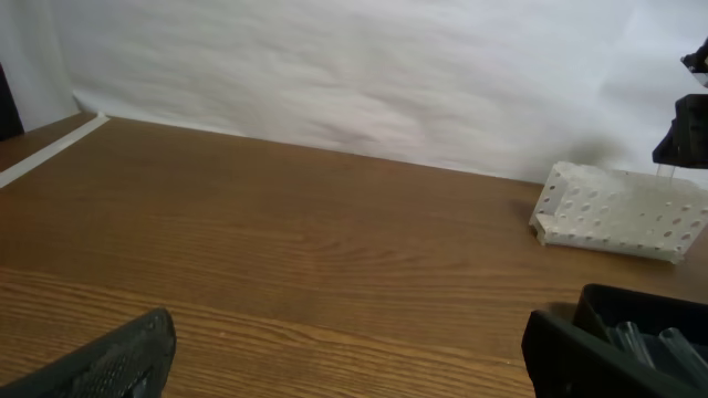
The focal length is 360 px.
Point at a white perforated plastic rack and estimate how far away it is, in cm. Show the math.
Position in the image: (611, 210)
Edge pixels: (614, 251), (625, 172)
Apparent size = √((625 − 614)² + (251 − 172)²) = 80 px
Physical size ≈ 10.1 cm
Distance from the camera = focal length × physical size ÷ apparent size = 360 × 10.1 ÷ 80 = 45.5 cm
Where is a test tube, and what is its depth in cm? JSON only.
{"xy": [672, 337], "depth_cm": 32.6}
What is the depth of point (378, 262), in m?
0.39
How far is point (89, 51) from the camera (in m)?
0.61
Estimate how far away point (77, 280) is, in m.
0.32
